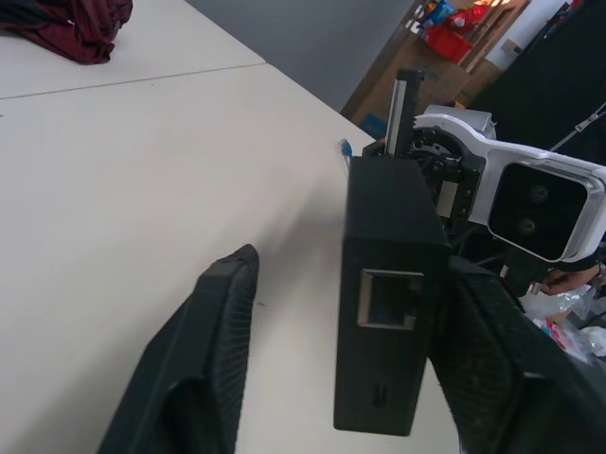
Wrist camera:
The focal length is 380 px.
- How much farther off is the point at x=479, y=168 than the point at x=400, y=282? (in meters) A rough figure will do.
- Just about 0.10 metres.
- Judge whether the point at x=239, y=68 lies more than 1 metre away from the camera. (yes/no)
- No.
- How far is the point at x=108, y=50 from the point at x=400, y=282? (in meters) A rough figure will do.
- Approximately 0.38 metres.
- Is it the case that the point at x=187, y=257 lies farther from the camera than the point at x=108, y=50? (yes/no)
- No.
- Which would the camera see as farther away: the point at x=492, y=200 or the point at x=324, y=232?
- The point at x=324, y=232 is farther.
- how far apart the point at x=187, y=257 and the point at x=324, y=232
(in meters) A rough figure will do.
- I get 0.14 metres.
